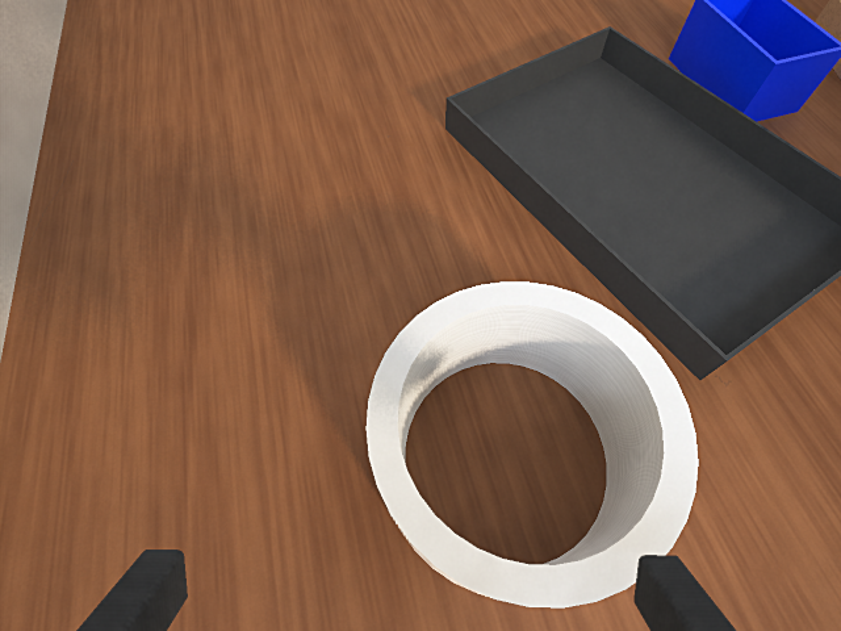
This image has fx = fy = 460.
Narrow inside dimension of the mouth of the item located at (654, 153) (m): 0.116 meters
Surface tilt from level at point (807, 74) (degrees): 90°
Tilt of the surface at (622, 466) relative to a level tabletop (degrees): 90°
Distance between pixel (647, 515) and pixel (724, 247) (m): 0.156 meters
